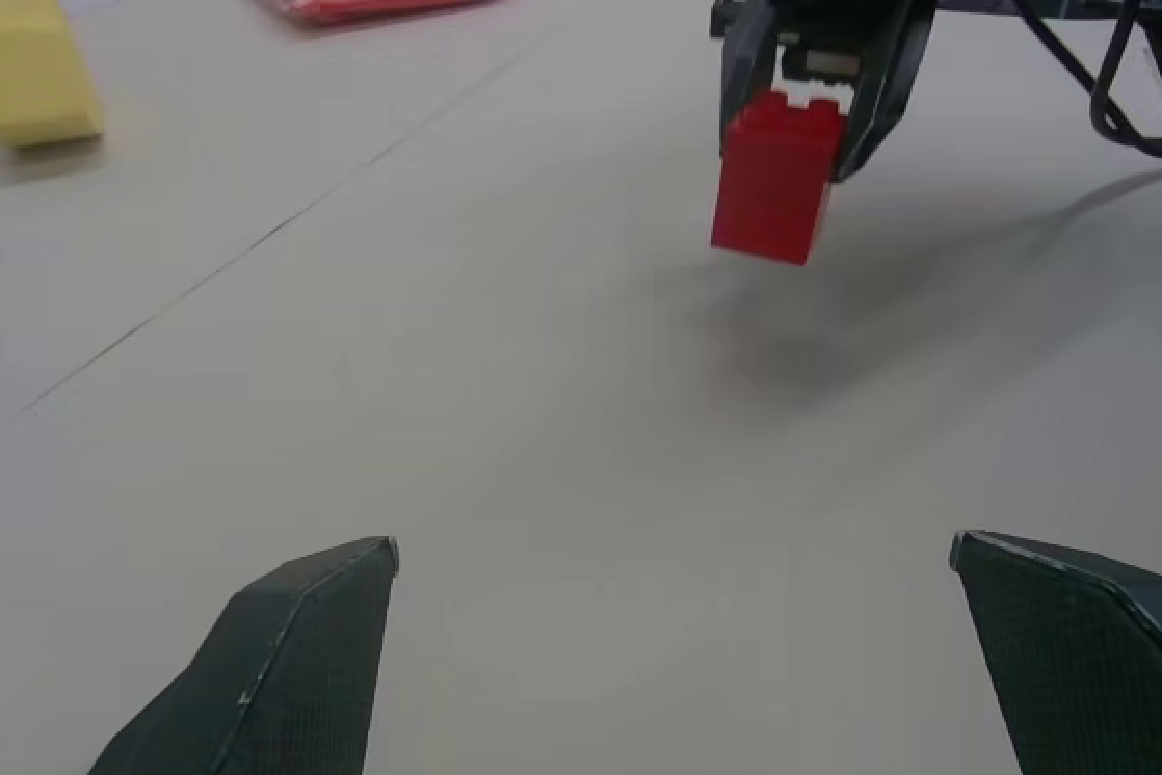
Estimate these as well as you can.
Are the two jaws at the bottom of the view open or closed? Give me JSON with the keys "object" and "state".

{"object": "jaws at the bottom", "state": "open"}

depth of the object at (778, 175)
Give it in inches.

10.3

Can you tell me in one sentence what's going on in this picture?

Above a pale tabletop, a dark robotic gripper holds a red toy brick, while another gripper's open jaws show in the foreground and a yellow object sits at the upper left.

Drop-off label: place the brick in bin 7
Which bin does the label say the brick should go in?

Bin 7

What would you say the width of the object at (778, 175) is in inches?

1.4

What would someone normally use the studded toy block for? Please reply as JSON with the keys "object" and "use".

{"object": "studded toy block", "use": "snapping together with other blocks to build things"}

